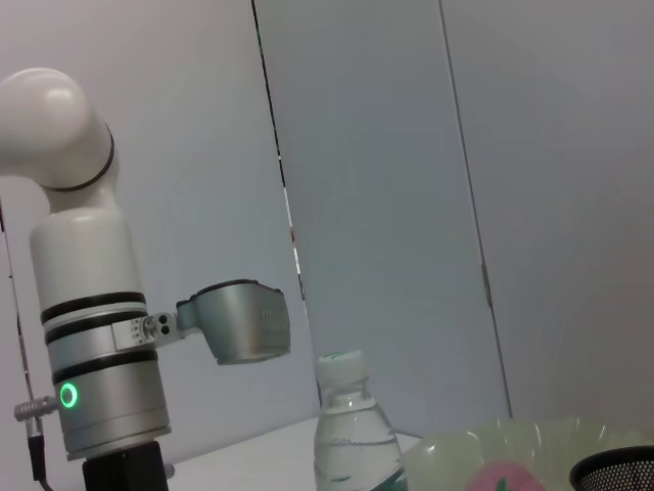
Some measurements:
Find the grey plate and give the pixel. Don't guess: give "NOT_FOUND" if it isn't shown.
NOT_FOUND
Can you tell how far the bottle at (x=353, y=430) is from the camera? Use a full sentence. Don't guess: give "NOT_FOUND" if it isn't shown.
From the lens, the bottle at (x=353, y=430) is about 39.7 cm away.
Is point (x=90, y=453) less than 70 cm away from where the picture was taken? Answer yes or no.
Yes.
